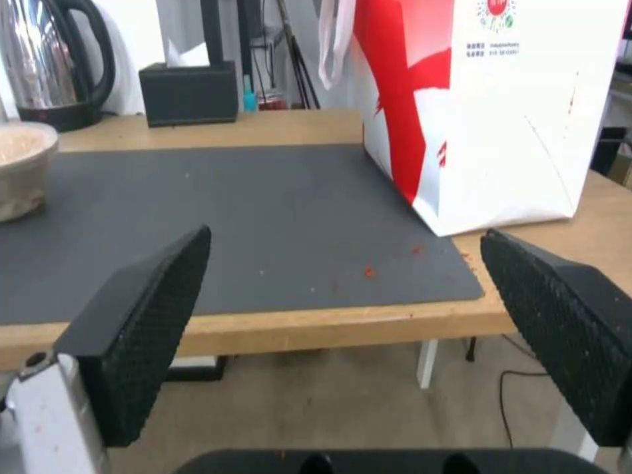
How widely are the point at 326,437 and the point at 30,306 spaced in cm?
97.9

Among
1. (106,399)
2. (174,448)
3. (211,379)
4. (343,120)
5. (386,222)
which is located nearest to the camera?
(106,399)

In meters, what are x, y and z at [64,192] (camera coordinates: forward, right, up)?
(0.479, -0.372, 0.050)

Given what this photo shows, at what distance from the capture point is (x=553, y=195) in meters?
0.386

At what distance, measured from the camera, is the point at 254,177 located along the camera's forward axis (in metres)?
0.526

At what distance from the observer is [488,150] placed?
0.361m

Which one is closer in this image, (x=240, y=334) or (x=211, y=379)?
(x=240, y=334)

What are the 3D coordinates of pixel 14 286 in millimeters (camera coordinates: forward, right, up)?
(314, -291, -36)

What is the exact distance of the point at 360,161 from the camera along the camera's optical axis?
0.582 meters

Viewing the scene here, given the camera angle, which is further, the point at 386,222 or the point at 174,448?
the point at 174,448

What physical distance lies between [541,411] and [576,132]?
1.138 metres

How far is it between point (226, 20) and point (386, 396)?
1.149 metres

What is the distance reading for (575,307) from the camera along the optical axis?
80mm

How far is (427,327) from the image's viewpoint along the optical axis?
0.297m

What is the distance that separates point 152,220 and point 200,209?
0.060m

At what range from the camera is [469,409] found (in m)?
1.186

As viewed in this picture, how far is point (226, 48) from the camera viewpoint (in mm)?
1030

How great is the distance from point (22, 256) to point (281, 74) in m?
2.702

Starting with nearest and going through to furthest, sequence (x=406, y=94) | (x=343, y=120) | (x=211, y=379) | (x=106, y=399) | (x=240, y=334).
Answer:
(x=106, y=399)
(x=240, y=334)
(x=406, y=94)
(x=343, y=120)
(x=211, y=379)

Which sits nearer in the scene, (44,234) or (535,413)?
(44,234)

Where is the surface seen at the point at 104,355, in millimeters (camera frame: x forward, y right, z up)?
(66, -43, -18)

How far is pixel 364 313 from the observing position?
0.978ft
